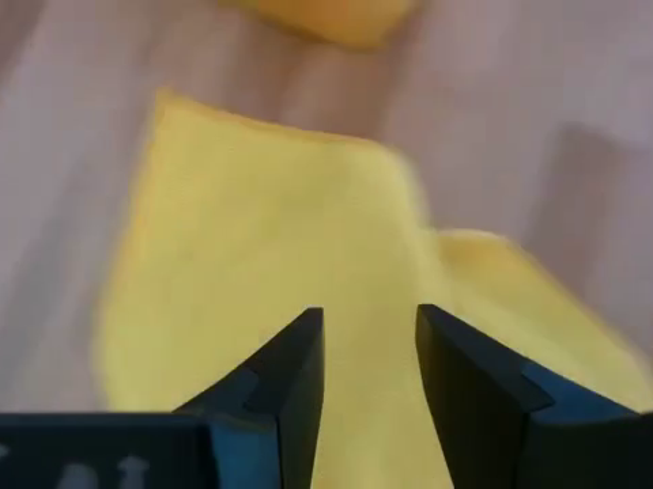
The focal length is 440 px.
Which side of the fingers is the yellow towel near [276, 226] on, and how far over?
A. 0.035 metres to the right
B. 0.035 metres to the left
B
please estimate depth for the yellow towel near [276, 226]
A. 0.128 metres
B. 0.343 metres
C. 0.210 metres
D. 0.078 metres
C
